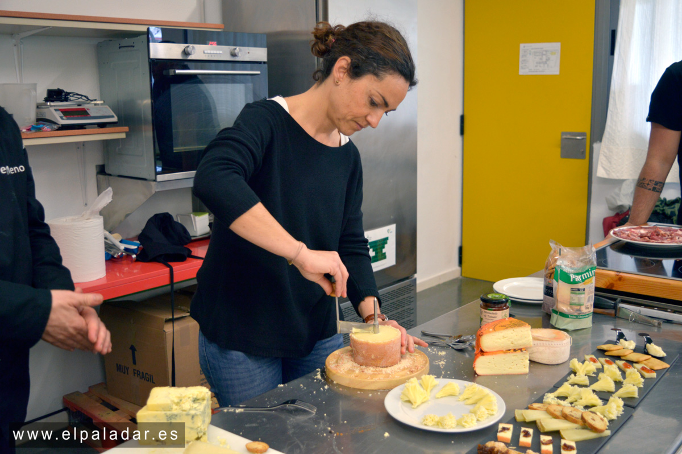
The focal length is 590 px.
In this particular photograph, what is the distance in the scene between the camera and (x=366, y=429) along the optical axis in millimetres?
1127

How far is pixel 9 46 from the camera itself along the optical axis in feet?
8.04

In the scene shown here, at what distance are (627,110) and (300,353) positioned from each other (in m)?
3.31

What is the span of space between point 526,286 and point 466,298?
8.72ft

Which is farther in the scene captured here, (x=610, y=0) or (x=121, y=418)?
(x=610, y=0)

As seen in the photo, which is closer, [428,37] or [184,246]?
[184,246]

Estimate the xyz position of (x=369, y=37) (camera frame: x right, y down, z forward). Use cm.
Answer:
(7, -44, 138)

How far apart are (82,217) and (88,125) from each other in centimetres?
44

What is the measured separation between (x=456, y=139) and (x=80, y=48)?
3.06m

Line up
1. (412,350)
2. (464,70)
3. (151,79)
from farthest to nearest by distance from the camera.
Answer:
(464,70), (151,79), (412,350)

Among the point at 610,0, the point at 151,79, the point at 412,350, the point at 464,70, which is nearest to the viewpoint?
the point at 412,350

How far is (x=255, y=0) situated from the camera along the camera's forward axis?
2.98 m

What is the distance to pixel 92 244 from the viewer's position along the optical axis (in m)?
2.25

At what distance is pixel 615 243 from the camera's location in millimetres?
2129

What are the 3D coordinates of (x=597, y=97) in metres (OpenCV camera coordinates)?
(1.80, -0.91, 4.13)

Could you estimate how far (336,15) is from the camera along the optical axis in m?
2.74

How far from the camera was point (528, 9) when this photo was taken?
4.35 meters

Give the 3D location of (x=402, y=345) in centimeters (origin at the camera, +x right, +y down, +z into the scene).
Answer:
(15, 29, 145)

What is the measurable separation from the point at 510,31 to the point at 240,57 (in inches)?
101

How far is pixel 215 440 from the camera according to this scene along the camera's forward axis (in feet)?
3.54

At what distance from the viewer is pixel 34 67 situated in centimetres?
254

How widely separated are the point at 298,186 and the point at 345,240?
288mm

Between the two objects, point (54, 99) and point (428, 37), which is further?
point (428, 37)
